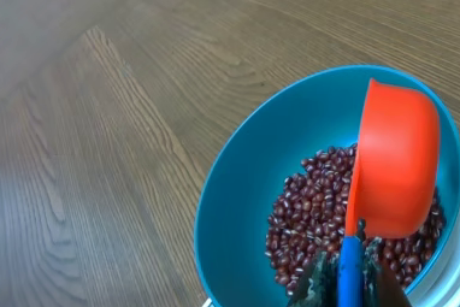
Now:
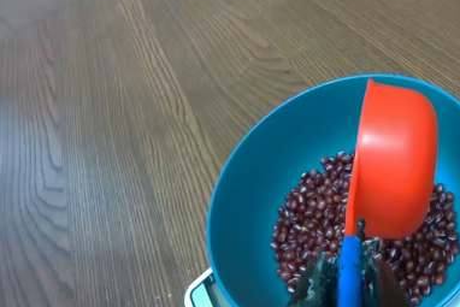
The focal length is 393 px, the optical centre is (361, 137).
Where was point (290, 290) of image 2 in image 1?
[290, 293]
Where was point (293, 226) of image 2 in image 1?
[283, 232]
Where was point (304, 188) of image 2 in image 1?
[288, 193]
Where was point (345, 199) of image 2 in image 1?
[327, 196]
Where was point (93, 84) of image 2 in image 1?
[82, 135]
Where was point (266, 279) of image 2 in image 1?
[266, 288]
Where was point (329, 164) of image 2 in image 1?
[309, 165]
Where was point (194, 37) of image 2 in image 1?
[169, 69]
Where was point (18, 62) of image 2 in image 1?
[9, 127]
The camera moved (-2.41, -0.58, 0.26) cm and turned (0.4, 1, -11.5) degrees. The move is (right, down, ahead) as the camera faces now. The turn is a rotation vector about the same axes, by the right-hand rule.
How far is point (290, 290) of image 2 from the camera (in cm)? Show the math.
Match in image 1: (290, 293)
Lens distortion: small
Corrected for the turn = (290, 293) rotated by (-0.4, -1, 11.5) degrees = (253, 279)
Parallax in x = 253 - 290 = -37 px
Pixels from centre = 253 - 361 = -108 px
Depth = (focal length · move right - pixels from centre · move ahead) / parallax = (393 · (-2.41) - (-108) · 0.26) / (-37) = (-947.13 - (-28.08)) / (-37) = -919.05 / (-37) = 24.8 cm
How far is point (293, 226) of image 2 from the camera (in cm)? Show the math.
Match in image 1: (283, 232)
Lens distortion: small
Corrected for the turn = (283, 232) rotated by (-0.4, -1, 11.5) degrees = (258, 217)
Parallax in x = 258 - 293 = -35 px
Pixels from centre = 258 - 361 = -103 px
Depth = (focal length · move right - pixels from centre · move ahead) / parallax = (393 · (-2.41) - (-103) · 0.26) / (-35) = (-947.13 - (-26.78)) / (-35) = -920.35 / (-35) = 26.3 cm
